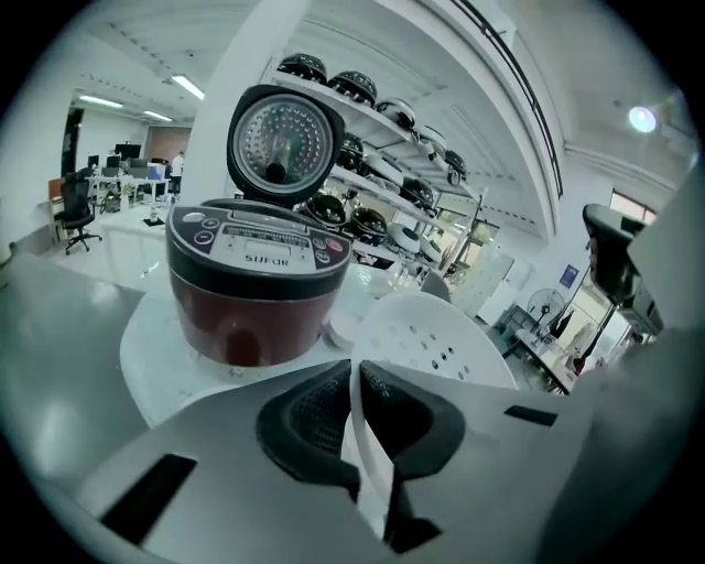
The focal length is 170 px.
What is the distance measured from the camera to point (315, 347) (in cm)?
32.0

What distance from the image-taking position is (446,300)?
1.076m

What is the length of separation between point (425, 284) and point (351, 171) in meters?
1.015

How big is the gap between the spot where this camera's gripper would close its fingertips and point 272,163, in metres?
0.456

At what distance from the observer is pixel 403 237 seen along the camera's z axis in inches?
55.54

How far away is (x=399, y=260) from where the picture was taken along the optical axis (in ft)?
4.664

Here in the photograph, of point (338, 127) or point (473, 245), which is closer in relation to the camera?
point (338, 127)

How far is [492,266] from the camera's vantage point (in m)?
3.491

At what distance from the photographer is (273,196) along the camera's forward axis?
1.225ft

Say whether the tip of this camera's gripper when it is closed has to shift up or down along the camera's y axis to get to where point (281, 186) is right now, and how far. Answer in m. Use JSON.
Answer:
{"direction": "up", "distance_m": 0.300}

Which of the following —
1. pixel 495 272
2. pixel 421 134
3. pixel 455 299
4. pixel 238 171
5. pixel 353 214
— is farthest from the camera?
pixel 455 299

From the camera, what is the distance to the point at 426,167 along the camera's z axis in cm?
132.1

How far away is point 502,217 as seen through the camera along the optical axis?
357.1 cm

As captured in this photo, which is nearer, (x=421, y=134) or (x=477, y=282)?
(x=421, y=134)

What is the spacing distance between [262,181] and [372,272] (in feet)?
5.714

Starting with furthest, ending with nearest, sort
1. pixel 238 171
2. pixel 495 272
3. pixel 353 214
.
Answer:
1. pixel 495 272
2. pixel 353 214
3. pixel 238 171

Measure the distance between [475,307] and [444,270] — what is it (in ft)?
9.893

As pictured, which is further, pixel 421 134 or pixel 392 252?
pixel 392 252

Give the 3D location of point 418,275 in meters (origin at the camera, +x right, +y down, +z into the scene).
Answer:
(0.604, -0.058, 1.472)

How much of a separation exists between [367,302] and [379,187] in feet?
2.778

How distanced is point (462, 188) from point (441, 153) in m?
0.493

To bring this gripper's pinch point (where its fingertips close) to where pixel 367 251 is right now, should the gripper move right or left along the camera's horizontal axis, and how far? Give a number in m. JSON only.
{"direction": "right", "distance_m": 0.109}

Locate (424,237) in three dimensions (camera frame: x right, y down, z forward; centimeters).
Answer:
(75.9, -47.2, 163.9)

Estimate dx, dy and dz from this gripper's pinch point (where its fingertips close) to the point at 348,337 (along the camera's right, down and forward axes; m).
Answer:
(-0.016, 0.059, 0.218)

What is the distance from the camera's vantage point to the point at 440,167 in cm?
104.1

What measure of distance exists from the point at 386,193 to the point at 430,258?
866mm

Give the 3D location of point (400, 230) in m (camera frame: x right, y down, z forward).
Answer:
(0.435, -0.467, 1.443)
